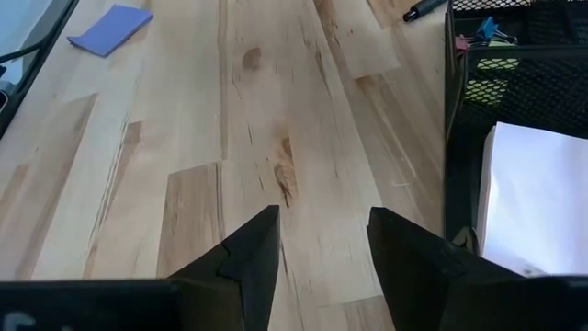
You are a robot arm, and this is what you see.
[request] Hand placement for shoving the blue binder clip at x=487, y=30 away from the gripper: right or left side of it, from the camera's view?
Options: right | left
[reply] left
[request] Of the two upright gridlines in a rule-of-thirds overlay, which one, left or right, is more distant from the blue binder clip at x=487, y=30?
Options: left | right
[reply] left
